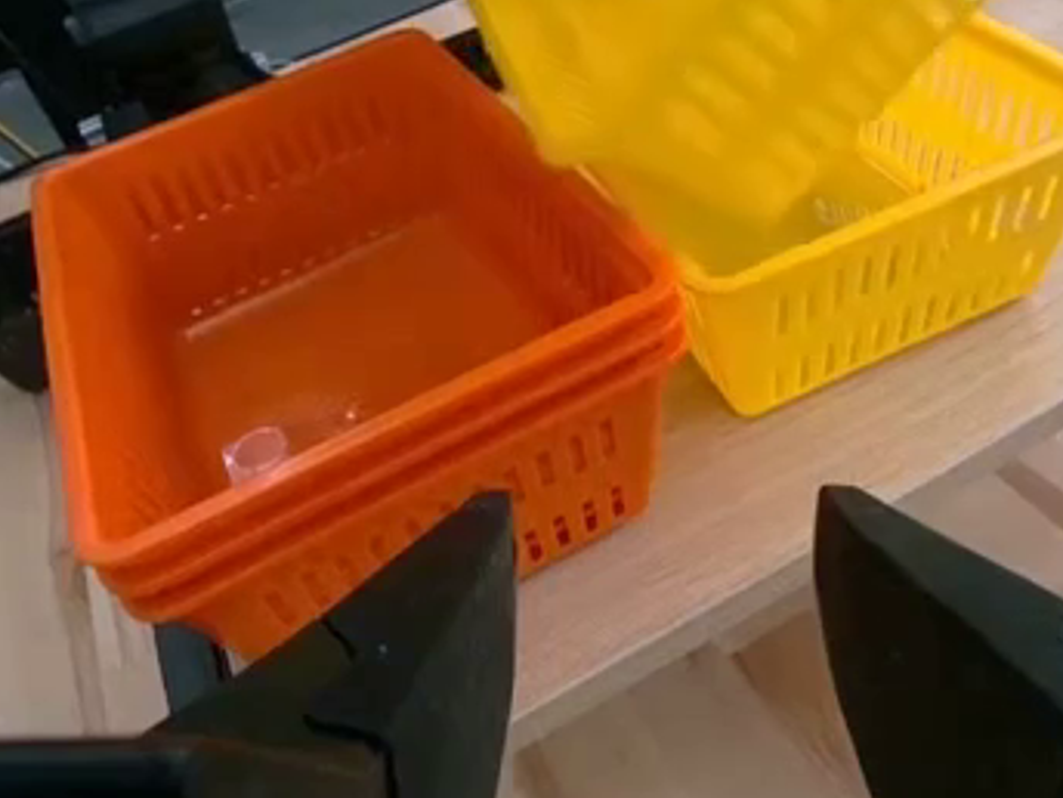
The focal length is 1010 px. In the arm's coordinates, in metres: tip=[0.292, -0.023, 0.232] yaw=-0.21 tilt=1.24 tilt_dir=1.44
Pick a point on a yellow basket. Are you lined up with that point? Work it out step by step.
Yellow basket: pixel (999, 125)
Going straight down, the gripper lands: below the picture
Error right in the picture ≈ 0.086 m
Error up in the picture ≈ 0.171 m
Picture right, in the arm's axes = (cos(yaw), sin(yaw)) = (cos(-0.21), sin(-0.21)) = (0.978, -0.208)
Picture up, in the arm's axes = (-sin(yaw), cos(yaw)) = (0.208, 0.978)
Move = error right * picture right + error up * picture up = 0.086 * (0.978, -0.208) + 0.171 * (0.208, 0.978) = (0.120, 0.149) m
Target = tip + move = (0.292, -0.023) + (0.120, 0.149) = (0.412, 0.126) m
Distance to move = sqrt(0.120^2 + 0.149^2) = 0.191 m
Lined up (within 0.02 m)? 0.191 >= 0.02, so no
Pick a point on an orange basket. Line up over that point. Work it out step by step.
Orange basket: pixel (332, 273)
Going straight down, the gripper lands: below the picture
Error right in the picture ≈ -0.111 m
Error up in the picture ≈ 0.187 m
Picture right, in the arm's axes = (cos(yaw), sin(yaw)) = (cos(-0.21), sin(-0.21)) = (0.978, -0.208)
Picture up, in the arm's axes = (-sin(yaw), cos(yaw)) = (0.208, 0.978)
Move = error right * picture right + error up * picture up = -0.111 * (0.978, -0.208) + 0.187 * (0.208, 0.978) = (-0.070, 0.206) m
Target = tip + move = (0.292, -0.023) + (-0.070, 0.206) = (0.222, 0.183) m
Distance to move = sqrt((-0.070)^2 + 0.206^2) = 0.218 m
Lined up before moving (within 0.02 m)? 0.218 >= 0.02, so no
